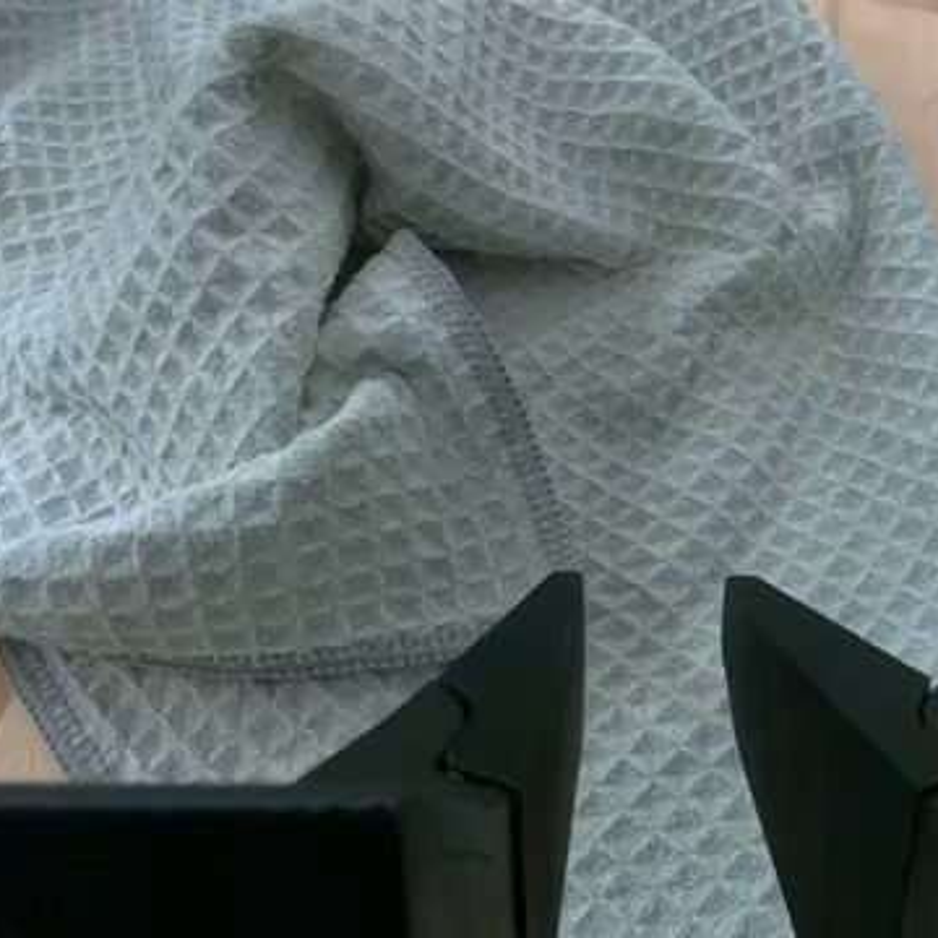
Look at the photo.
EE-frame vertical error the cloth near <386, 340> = 0.026m up.
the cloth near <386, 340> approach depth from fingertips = 0.057m.
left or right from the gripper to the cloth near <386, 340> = Left.
